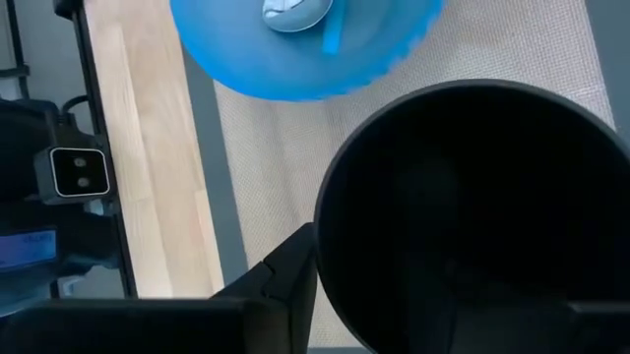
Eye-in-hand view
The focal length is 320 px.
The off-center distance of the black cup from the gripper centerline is 58 millimeters right.
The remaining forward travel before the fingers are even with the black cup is 30 millimeters.
